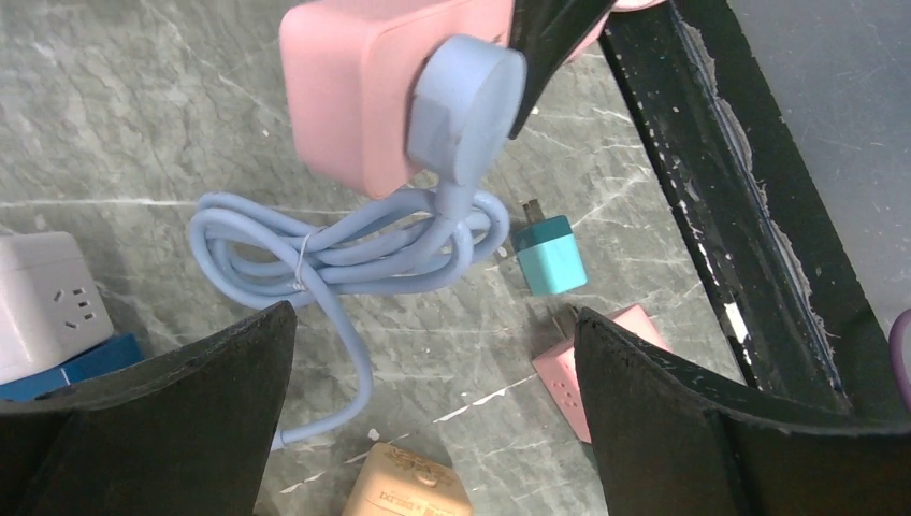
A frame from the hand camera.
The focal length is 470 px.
1. How far is the teal adapter from where the fingertips are (cm)? A rough figure will do.
roughly 14 cm
2. How far laterally do the gripper fingers have to travel to be aligned with the plug located at [55, 321] (cm)? A rough figure will do.
17 cm left
3. How far does the arm still need to advance before the fingertips are even with the plug located at [55, 321] (cm)? A rough figure will do.
roughly 2 cm
